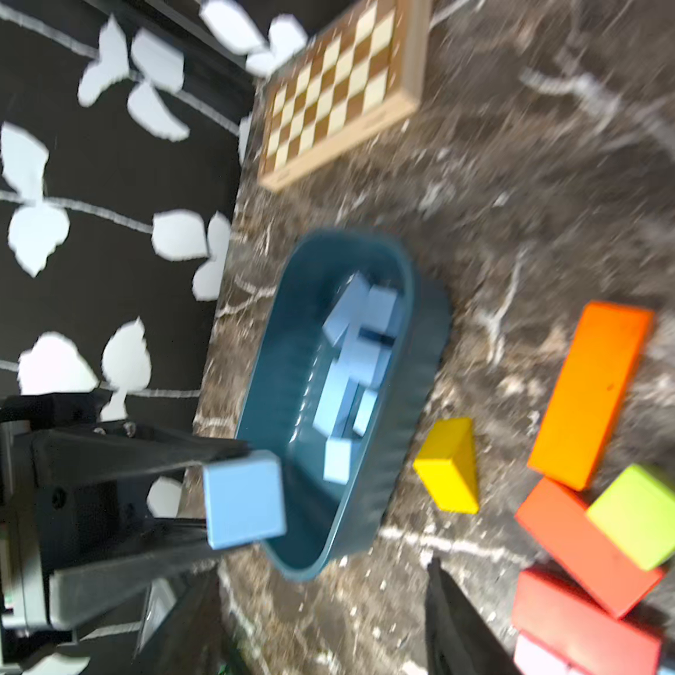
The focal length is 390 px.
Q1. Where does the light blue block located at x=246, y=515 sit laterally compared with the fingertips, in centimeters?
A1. left 3

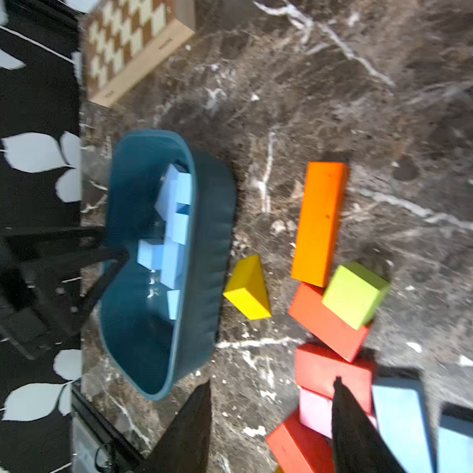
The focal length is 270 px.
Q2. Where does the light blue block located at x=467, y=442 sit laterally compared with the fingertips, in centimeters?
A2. right 11

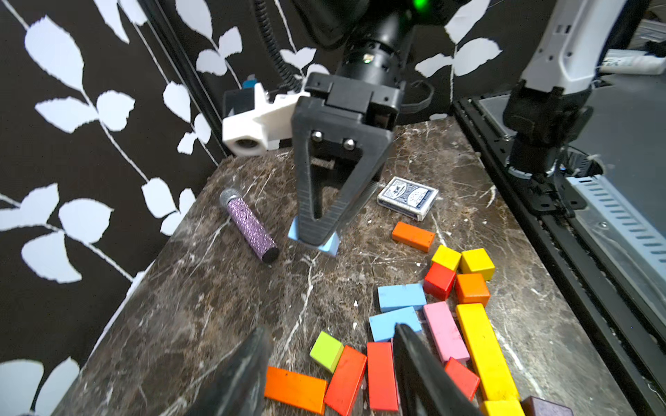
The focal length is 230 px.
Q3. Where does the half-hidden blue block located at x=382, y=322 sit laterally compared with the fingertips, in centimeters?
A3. right 7

